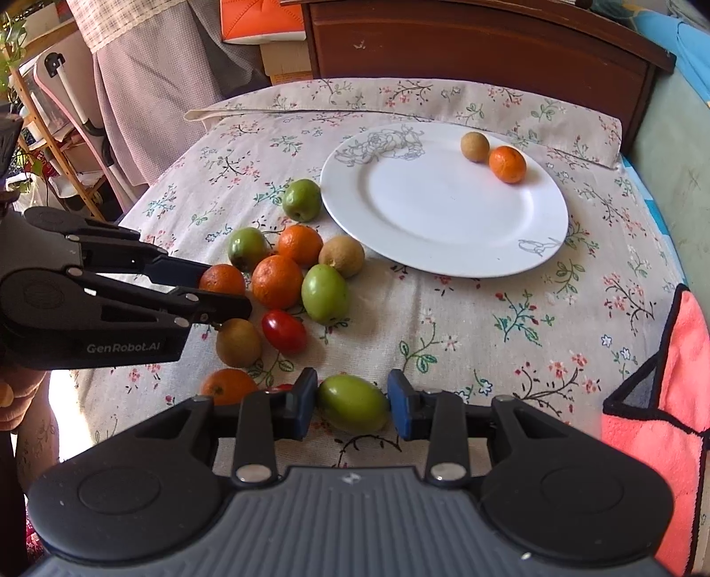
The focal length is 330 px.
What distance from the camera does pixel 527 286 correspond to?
0.199 m

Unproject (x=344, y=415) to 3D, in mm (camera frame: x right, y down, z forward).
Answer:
(-3, 47, 127)

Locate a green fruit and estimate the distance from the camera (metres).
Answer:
(353, 409), 0.127 metres

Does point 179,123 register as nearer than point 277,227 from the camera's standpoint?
No

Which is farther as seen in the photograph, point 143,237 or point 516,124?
point 516,124

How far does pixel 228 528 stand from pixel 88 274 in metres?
0.132

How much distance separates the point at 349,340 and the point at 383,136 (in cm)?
20.9

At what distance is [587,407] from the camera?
148 mm

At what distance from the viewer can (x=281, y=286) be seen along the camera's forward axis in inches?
7.40

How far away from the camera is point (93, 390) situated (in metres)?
0.183

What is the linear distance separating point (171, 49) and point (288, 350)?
22.60 inches

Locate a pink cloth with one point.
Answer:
(657, 377)

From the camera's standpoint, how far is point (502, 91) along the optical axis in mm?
294

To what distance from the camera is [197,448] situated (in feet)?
0.215

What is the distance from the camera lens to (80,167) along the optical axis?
64.6 cm

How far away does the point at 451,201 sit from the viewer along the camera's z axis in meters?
0.242

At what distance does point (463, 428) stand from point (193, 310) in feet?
0.432

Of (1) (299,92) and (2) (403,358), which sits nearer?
(2) (403,358)

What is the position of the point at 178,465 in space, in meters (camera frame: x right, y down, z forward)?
(-0.035, 0.033, 0.054)
